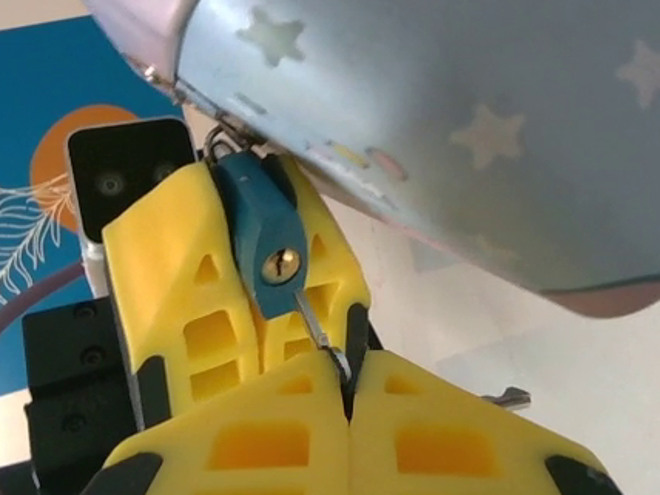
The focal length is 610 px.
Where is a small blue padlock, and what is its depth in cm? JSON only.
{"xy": [262, 239], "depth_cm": 11.1}
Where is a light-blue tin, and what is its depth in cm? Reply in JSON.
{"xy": [517, 31], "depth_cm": 5.8}
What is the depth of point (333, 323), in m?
0.135
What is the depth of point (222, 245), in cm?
11.5
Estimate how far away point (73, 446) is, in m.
0.153
